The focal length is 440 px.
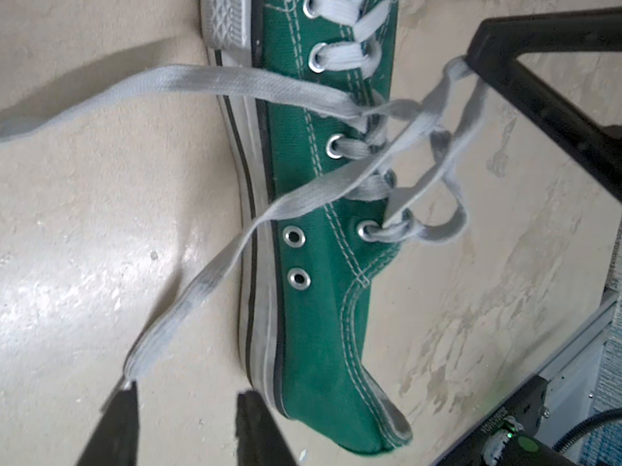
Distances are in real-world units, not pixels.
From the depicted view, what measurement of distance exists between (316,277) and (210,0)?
108mm

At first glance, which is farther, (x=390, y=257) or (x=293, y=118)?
(x=390, y=257)

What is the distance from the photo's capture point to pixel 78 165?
0.142 meters

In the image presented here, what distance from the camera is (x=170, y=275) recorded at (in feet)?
0.619

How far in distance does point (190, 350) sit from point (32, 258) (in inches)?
3.57

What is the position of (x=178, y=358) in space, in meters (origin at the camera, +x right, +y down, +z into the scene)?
(-0.063, 0.055, 0.207)

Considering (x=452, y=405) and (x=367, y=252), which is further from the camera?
(x=452, y=405)

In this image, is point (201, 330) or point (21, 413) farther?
point (201, 330)

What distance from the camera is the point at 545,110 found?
178 mm

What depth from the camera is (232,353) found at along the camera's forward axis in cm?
23.3

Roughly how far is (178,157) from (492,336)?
374 millimetres

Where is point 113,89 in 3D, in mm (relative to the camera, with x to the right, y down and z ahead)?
(-68, -46, 138)

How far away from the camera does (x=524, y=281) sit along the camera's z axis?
48.1 cm

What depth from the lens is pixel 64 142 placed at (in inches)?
5.36

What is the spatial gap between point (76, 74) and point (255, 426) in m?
0.116

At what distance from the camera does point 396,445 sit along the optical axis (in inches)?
8.81

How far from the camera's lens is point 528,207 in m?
0.438

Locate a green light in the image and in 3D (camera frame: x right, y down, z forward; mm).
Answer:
(527,443), at (184, 175, 509)
